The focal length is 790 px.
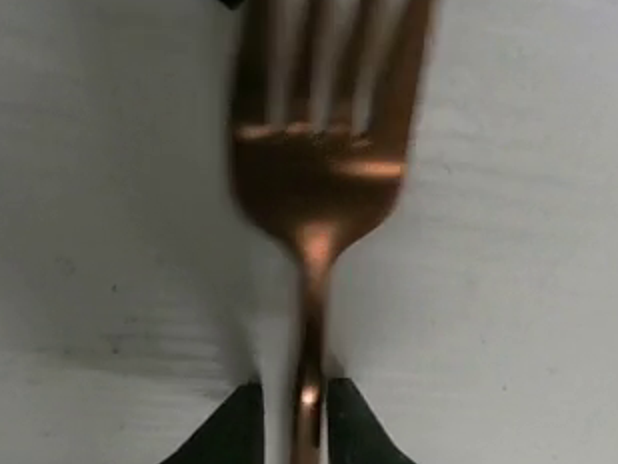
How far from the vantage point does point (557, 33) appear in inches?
4.33

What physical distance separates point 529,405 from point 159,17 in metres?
0.103

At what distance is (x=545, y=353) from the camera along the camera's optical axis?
0.484 feet

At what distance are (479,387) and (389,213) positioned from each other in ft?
0.158

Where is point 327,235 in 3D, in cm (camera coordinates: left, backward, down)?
(-0.3, -12.4, 0.1)

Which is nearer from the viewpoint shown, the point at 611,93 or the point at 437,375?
the point at 611,93

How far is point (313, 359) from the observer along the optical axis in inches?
5.52

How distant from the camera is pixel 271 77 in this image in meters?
0.110

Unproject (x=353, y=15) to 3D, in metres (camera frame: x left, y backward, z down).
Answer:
(-0.006, -0.106, -0.028)

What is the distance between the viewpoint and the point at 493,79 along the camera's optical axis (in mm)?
113

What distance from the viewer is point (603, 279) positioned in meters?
0.138

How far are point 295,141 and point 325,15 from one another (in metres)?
0.018

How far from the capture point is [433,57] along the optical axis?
0.110 metres

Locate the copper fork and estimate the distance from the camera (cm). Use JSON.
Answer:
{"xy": [333, 171], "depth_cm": 11.8}

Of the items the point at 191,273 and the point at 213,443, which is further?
the point at 191,273

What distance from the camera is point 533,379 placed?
15.1 cm
